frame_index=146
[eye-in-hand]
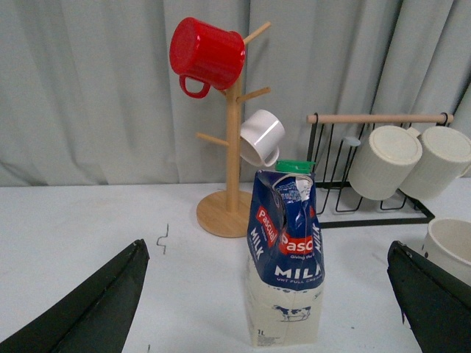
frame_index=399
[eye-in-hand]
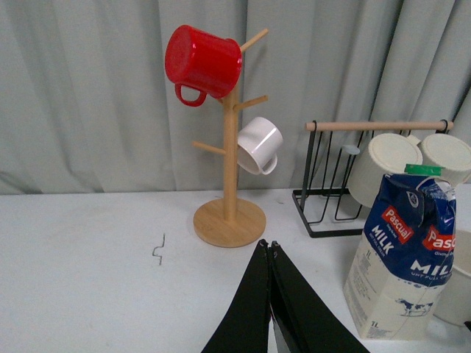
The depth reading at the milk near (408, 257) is 0.262 m.
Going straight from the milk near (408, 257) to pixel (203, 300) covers 0.246 m.
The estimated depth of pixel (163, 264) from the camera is 0.433 m.
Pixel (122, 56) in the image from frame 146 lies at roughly 0.443 m from the camera.
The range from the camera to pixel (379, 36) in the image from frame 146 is 0.469 m.
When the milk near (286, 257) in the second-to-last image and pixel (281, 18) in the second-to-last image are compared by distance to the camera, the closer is the milk near (286, 257) in the second-to-last image.
